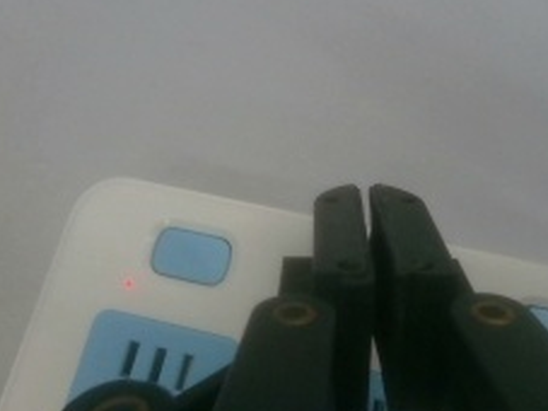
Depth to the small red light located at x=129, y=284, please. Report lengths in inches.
about 5in
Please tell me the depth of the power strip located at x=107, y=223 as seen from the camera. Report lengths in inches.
about 5in
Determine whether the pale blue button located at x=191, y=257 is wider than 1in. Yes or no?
no
